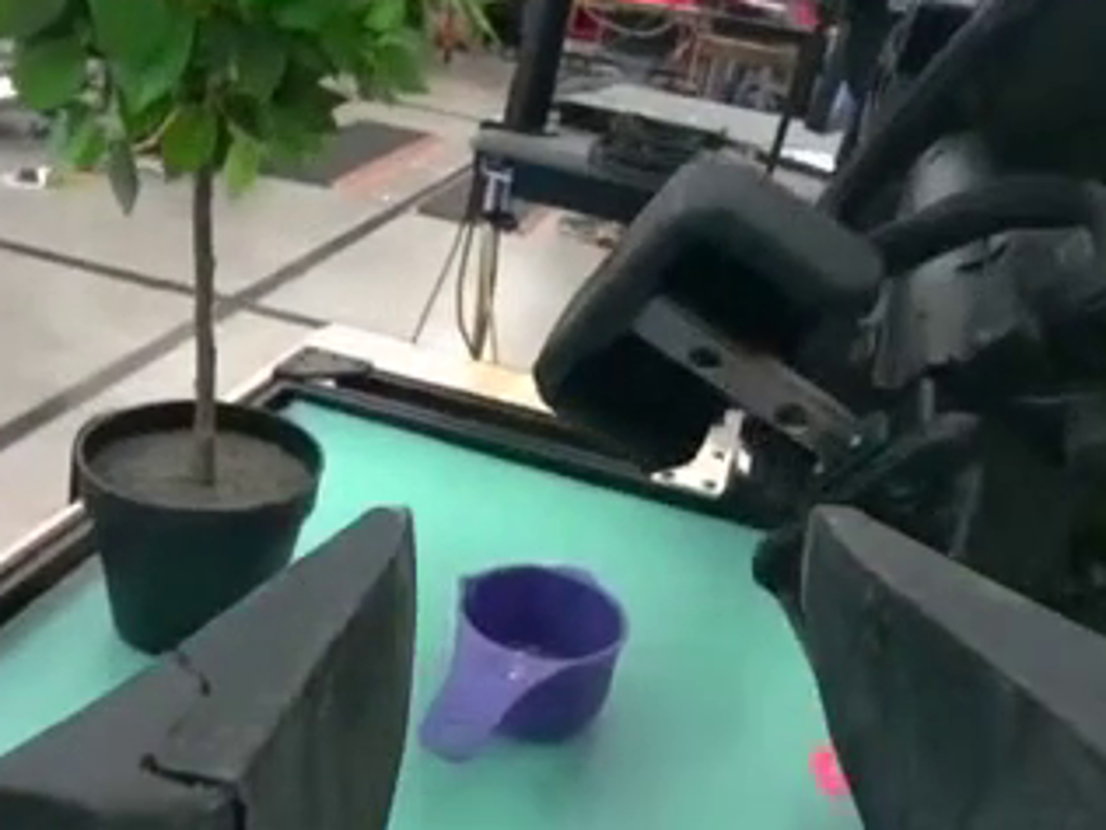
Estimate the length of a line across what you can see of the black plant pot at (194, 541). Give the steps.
Physical span: about 10.9 cm
Edges: (95, 543), (316, 479)
Apparent span = sqrt((316 - 95)^2 + (543 - 479)^2) = 230 px
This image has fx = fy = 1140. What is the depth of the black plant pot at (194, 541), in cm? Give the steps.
Depth = focal length * physical span / apparent span = 1140 * 10.9 / 230 = 54.0 cm
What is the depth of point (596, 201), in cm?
117.3
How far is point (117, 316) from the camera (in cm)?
320.1
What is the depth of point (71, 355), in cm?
290.9
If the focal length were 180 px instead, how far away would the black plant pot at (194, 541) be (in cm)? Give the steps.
Depth = focal length * physical span / apparent span = 180 * 10.9 / 230 = 8.5 cm
